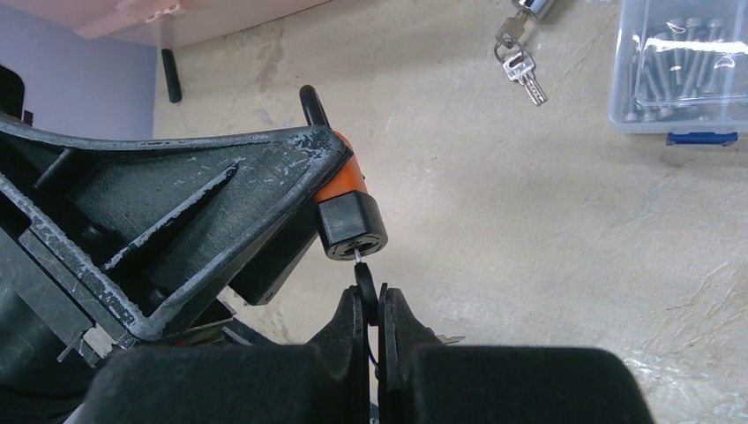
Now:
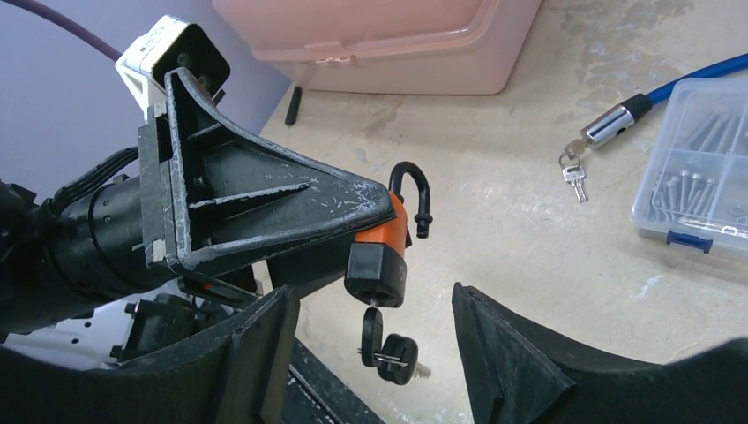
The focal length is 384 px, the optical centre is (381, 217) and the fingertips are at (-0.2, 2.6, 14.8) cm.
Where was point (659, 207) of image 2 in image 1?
[648, 100]
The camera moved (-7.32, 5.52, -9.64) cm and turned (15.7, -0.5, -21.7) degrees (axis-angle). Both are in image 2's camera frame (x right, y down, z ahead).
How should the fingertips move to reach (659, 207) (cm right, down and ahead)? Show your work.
In image 1: (648, 100)
Lens distortion: small
Without the rotation = (648, 100) rotated by (-15.7, 0.5, 21.7) degrees = (655, 312)
Disparity in y = 312 - 207 = 105 px
Pixels from centre = 312 - 217 = 95 px
Depth = (focal length * move down - pixels from centre * move ahead) / disparity = (384 * 5.52 - 95 * (-9.64)) / 105 = (2119.68 - (-915.8)) / 105 = 3035.48 / 105 = 28.9 cm
Right of the camera: about 21.2 cm
Down from the camera: about -0.8 cm
From the fingertips = (right, down, depth) - fingertips = (21.2, -0.8, 28.9) - (-0.2, 2.6, 14.8) = (21.4, -3.4, 14.1) cm
If I closed now, would that point be between the fingertips? no
